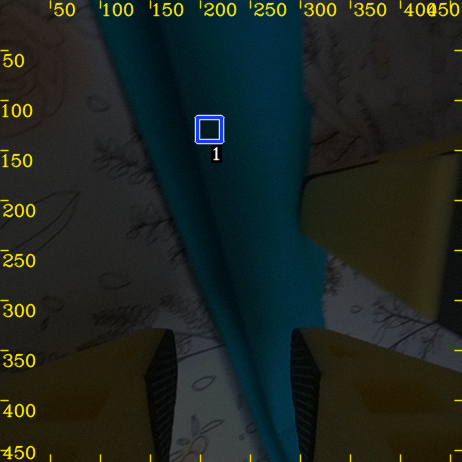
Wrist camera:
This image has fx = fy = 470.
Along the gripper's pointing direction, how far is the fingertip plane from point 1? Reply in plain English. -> Around 3 centimeters to go.
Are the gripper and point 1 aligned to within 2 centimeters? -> no
